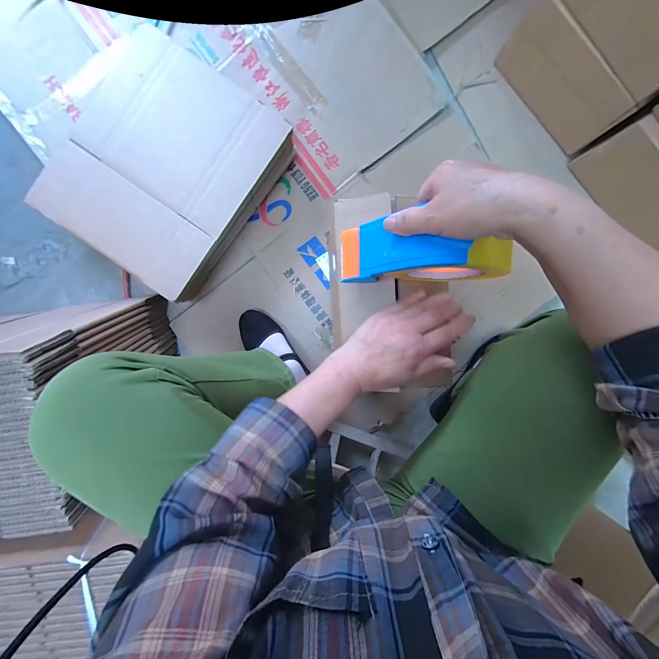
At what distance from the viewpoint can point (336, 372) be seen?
0.33 meters

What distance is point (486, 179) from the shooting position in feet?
0.72

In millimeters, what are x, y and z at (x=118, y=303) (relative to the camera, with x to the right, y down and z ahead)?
(-444, -55, 640)

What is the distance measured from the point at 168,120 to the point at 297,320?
0.44 meters

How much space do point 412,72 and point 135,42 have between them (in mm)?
538

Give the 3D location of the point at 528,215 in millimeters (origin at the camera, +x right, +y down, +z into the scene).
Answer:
(132, -76, 202)

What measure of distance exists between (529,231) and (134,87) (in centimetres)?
70.5

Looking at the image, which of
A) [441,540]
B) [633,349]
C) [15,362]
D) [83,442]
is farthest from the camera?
[15,362]

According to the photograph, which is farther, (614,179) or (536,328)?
(614,179)

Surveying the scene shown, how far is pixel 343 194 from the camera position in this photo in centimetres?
65.4

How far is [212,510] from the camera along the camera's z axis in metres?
0.25

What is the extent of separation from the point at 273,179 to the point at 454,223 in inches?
19.39

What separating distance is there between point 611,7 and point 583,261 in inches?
22.27

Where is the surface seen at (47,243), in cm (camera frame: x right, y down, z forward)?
(-62.0, -19.0, 67.0)

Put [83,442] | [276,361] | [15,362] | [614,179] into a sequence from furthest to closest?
1. [614,179]
2. [276,361]
3. [15,362]
4. [83,442]

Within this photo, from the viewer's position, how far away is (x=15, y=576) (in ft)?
1.23

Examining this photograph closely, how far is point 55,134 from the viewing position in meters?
0.65

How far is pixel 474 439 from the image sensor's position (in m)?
0.33

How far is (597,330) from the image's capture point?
0.21 m

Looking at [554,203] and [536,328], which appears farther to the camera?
[536,328]

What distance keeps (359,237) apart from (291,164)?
0.42 metres

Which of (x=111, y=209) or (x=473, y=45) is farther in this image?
(x=473, y=45)

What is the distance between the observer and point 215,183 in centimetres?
56.4
